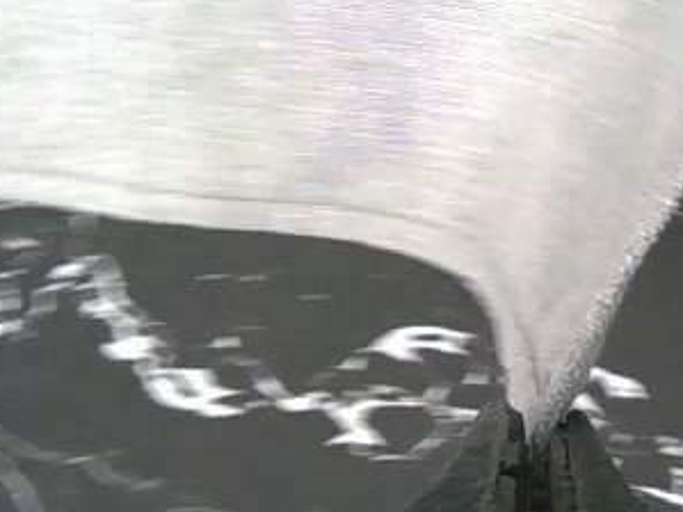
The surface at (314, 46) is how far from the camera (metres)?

0.257

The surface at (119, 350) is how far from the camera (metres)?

0.316

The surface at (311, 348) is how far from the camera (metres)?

0.300

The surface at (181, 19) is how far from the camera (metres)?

0.262

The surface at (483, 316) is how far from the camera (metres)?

0.282

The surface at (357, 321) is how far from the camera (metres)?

0.292

